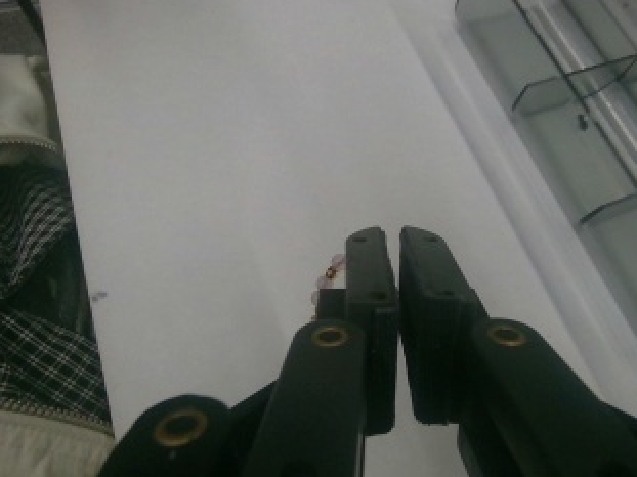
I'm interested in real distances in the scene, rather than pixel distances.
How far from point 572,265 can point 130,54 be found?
0.217m

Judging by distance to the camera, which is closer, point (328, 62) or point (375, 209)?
point (375, 209)

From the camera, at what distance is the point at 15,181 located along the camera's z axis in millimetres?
218

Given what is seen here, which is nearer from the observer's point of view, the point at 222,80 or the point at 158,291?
the point at 158,291

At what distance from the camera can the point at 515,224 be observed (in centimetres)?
18.6

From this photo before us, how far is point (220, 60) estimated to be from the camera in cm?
20.9

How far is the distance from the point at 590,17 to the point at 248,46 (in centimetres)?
18.1

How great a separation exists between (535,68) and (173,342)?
0.175m

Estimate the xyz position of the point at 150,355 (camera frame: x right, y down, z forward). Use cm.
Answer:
(-5.9, 4.1, 16.1)

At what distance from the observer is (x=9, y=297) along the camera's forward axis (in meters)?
0.179

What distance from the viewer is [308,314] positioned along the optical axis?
0.552 ft

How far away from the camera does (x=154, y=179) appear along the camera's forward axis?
0.186 m

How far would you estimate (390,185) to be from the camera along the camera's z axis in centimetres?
19.0

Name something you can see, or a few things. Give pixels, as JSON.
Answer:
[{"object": "beads", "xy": [330, 271]}]

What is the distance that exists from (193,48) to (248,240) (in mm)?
101

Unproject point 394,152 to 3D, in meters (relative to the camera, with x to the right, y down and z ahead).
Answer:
(0.034, -0.038, 0.196)

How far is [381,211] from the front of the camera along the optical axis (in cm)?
18.5

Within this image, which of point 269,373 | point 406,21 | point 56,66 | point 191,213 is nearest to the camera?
point 269,373
